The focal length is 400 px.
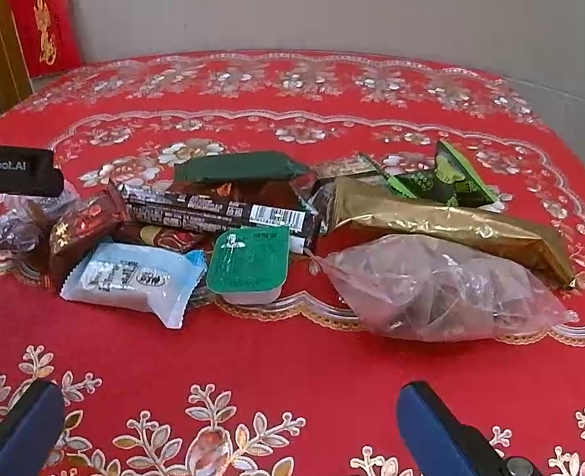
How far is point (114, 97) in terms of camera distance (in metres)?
0.49

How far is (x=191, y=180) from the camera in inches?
9.74

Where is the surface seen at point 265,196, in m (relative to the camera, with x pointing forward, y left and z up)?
(0.274, 0.019, 0.029)

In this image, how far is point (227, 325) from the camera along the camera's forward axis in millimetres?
204

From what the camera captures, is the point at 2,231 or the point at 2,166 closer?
the point at 2,166

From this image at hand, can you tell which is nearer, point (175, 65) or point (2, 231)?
point (2, 231)

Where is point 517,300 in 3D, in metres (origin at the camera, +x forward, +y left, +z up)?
(0.177, -0.116, -0.029)

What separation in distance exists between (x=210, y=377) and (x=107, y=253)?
9.9 centimetres

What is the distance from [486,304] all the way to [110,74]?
2.181 ft

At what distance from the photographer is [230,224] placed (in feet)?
0.80

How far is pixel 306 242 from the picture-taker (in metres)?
0.24

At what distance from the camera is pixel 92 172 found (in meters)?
0.33

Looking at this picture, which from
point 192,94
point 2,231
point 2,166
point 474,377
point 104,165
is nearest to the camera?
point 2,166

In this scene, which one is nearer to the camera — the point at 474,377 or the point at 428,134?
the point at 474,377

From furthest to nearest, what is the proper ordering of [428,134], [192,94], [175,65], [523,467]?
[175,65] → [192,94] → [428,134] → [523,467]

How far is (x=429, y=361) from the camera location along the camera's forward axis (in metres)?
0.19

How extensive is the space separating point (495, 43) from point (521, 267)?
602 mm

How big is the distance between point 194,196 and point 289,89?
0.950 ft

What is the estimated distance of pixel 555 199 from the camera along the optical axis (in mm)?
307

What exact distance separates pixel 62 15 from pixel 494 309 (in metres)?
0.86

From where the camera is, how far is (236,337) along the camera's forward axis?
0.20m

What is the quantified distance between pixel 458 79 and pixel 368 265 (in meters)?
0.52

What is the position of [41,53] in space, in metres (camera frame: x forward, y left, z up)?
(0.674, 0.529, 0.425)
